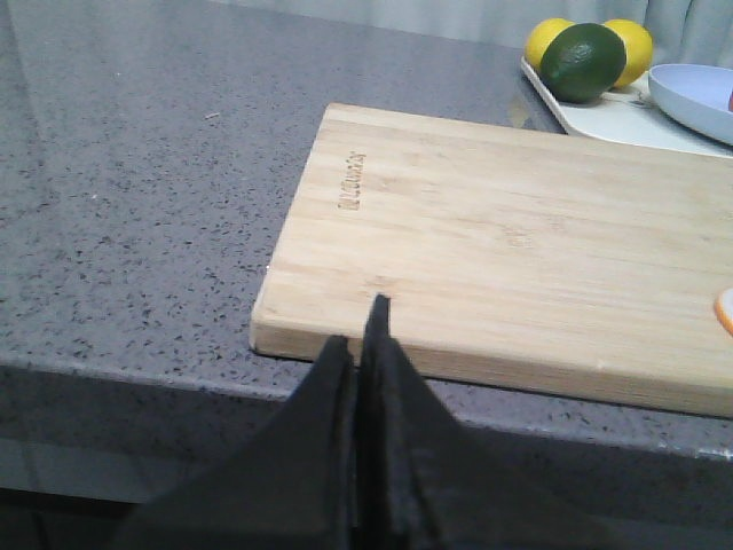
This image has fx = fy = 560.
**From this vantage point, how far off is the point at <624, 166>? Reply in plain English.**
The point at <624, 166> sits 14.1 in from the camera.

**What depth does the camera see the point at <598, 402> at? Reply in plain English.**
The distance between the camera and the point at <598, 402> comes out to 7.8 in.

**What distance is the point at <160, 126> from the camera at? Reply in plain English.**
The depth of the point at <160, 126> is 14.3 in.

